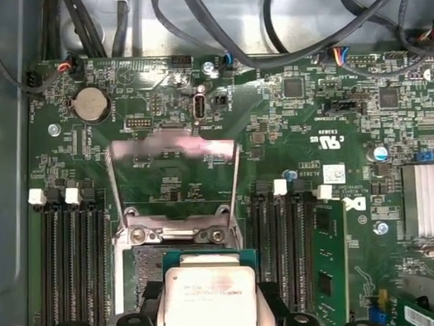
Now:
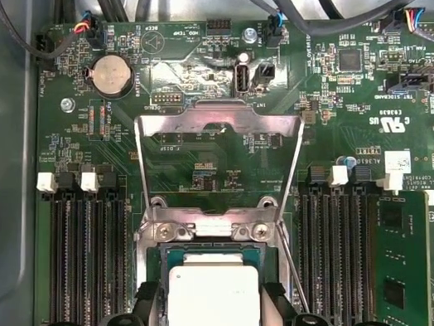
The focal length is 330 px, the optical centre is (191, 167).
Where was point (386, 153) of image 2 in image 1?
[324, 166]
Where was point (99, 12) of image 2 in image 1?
[81, 47]
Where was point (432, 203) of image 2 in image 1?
[363, 208]
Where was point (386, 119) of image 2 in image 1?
[324, 138]
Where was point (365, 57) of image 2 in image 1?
[306, 85]
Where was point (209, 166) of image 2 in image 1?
[174, 180]
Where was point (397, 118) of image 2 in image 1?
[334, 136]
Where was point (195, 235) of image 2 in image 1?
[162, 238]
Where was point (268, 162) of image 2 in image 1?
[225, 175]
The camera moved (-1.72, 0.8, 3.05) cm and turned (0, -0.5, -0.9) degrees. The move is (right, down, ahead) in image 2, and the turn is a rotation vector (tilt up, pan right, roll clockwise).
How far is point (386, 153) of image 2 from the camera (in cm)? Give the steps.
In image 1: (324, 166)
Lens distortion: small
With the camera's turn undone = (324, 166) rotated by (0, 0.5, 0.9) degrees = (327, 168)
Parallax in x = 327 - 386 = -59 px
Pixels from centre = 327 - 191 = 136 px
Depth = (focal length · move right - pixels from centre · move ahead) / parallax = (330 · (-1.72) - 136 · 3.05) / (-59) = (-567.6 - 414.8) / (-59) = -982.4 / (-59) = 16.7 cm
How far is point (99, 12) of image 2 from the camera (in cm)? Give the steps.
In image 1: (81, 47)
Lens distortion: small
With the camera's turn undone = (81, 47) rotated by (0, 0.5, 0.9) degrees = (86, 46)
Parallax in y = 46 - 12 = 34 px
Pixels from centre = 46 - 167 = -121 px
Depth = (focal length · move down - pixels from centre · move ahead) / parallax = (330 · 0.8 - (-121) · 3.05) / 34 = (264 - (-369.05)) / 34 = 633.05 / 34 = 18.6 cm
